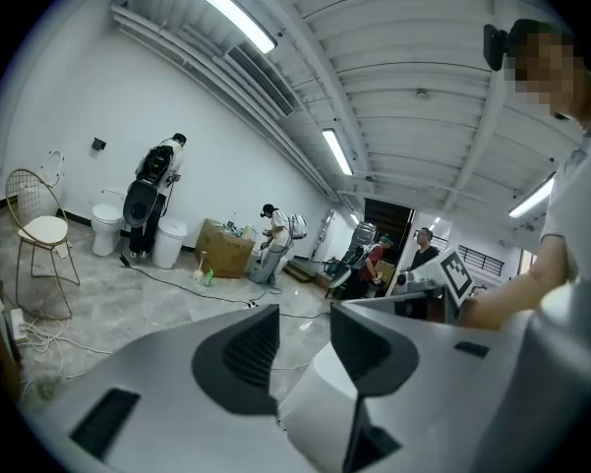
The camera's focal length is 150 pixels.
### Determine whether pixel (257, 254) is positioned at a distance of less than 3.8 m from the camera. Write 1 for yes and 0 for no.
1

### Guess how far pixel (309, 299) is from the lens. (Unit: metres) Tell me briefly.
Pixel (309, 299) lies at roughly 2.66 m from the camera.

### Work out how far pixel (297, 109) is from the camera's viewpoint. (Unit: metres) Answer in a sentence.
Seen from the camera, pixel (297, 109) lies at a depth of 2.02 m.

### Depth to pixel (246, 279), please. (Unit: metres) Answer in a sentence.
In this image, the depth of pixel (246, 279) is roughly 2.37 m.

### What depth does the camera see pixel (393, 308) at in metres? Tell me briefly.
Pixel (393, 308) lies at roughly 0.14 m from the camera.

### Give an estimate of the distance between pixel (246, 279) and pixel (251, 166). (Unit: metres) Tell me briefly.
The estimated distance from pixel (251, 166) to pixel (246, 279) is 2.08 m.

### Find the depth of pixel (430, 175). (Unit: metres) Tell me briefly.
From the lens, pixel (430, 175) is about 1.96 m away.

